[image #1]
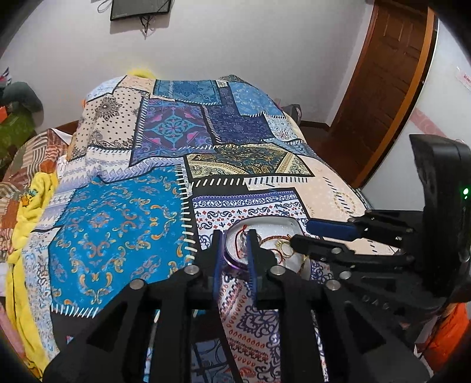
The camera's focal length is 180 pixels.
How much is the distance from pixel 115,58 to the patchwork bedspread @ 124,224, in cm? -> about 129.9 centimeters
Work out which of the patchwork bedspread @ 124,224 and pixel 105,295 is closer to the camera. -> pixel 105,295
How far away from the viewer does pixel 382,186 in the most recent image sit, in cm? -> about 92.9 centimeters
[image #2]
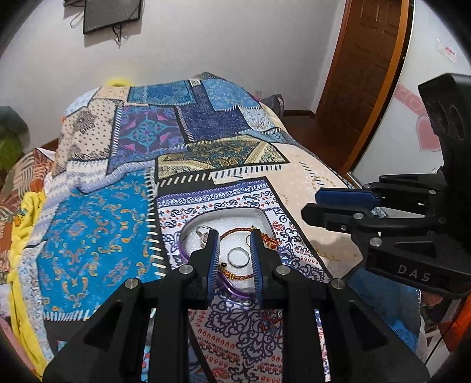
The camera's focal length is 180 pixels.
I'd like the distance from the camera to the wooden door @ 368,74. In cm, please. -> about 109.1 centimeters
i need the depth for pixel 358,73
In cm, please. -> about 119.0 centimeters
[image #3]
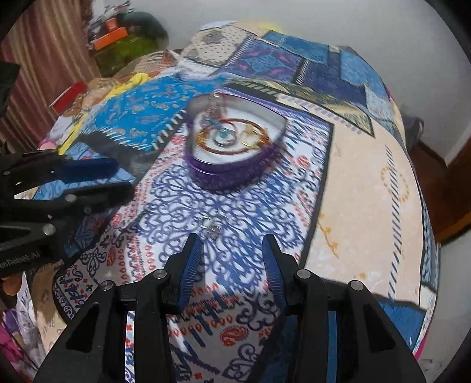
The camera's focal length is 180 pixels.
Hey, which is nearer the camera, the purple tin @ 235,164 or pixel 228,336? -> pixel 228,336
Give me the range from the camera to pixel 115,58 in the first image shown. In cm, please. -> about 77.8 centimeters
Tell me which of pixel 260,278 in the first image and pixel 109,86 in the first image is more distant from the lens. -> pixel 109,86 in the first image
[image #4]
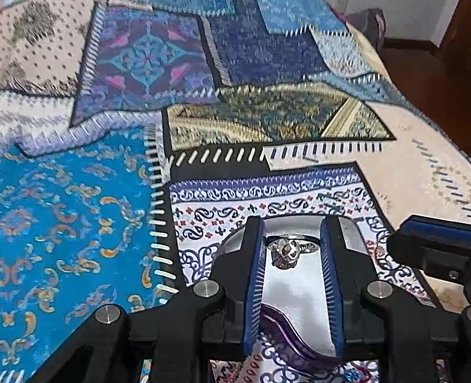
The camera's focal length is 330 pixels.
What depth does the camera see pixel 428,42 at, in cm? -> about 177.2 centimeters
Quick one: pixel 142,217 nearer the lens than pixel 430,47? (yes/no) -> yes
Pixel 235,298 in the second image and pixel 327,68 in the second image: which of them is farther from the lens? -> pixel 327,68 in the second image
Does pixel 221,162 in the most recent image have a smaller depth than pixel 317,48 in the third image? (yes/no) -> yes
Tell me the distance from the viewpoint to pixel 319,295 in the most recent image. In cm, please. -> about 18.2 centimeters
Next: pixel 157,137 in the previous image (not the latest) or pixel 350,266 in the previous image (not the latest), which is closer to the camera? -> pixel 350,266 in the previous image (not the latest)
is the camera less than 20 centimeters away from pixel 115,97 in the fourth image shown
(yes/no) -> no
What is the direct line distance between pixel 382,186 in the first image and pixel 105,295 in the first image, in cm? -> about 138.6 centimeters
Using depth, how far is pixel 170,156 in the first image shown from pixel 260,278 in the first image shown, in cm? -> about 33.2 centimeters
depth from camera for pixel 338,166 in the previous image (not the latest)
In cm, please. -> about 17.5 centimeters
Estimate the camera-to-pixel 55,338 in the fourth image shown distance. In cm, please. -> about 16.8 centimeters
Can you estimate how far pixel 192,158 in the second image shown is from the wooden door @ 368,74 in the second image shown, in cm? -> about 185.8 centimeters
